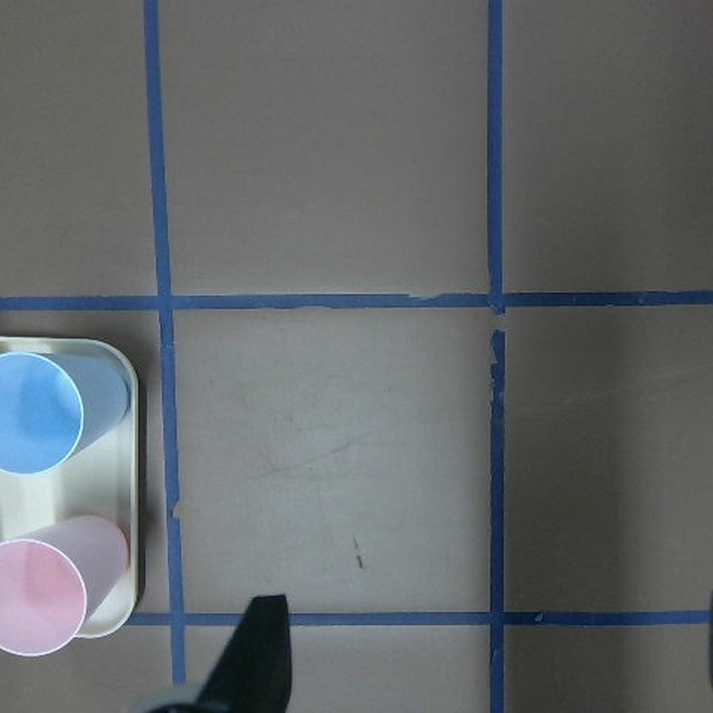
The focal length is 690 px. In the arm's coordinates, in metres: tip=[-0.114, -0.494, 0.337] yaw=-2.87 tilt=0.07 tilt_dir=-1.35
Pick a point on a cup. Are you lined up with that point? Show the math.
Cup: at (37, 585)
Going straight down, the gripper lands at: (462, 415)
Offset right in the picture ≈ -0.299 m
Offset up in the picture ≈ -0.108 m
Picture right, in the arm's axes = (cos(yaw), sin(yaw)) = (cos(-2.87), sin(-2.87)) = (-0.963, -0.268)
Picture up, in the arm's axes = (-sin(yaw), cos(yaw)) = (0.268, -0.963)
Move = offset right * picture right + offset up * picture up = -0.299 * (-0.963, -0.268) + (-0.108) * (0.268, -0.963) = (0.259, 0.184) m
Target = tip + move = (-0.114, -0.494) + (0.259, 0.184) = (0.145, -0.310) m
Length of the move = sqrt(0.259^2 + 0.184^2) = 0.318 m
Lined up (within 0.02 m)? 0.318 >= 0.02, so no
